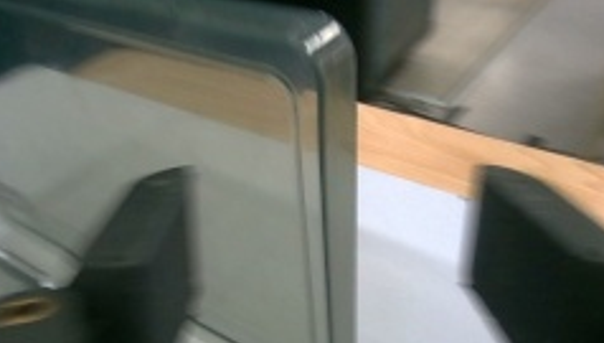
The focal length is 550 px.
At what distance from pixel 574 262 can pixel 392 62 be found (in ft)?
6.221

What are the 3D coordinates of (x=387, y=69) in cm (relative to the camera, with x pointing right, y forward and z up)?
(28.3, 188.7, 33.5)

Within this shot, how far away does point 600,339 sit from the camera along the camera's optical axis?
0.249 ft

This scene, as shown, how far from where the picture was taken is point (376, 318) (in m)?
0.255

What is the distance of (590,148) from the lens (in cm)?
152.6

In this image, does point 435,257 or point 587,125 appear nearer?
point 435,257

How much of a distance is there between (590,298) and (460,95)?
1879 millimetres

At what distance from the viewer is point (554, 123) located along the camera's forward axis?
67.10 inches

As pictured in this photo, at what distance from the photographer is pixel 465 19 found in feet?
7.801

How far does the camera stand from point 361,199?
1.069 ft

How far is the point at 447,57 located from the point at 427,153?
180.8 cm

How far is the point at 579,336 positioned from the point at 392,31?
5.914 ft

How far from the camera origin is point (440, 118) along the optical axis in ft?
5.770

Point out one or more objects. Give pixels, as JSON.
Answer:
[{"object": "lid", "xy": [247, 181]}]

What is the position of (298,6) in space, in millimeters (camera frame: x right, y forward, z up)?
(-11, 1448, 417)

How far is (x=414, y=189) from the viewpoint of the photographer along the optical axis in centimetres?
33.1
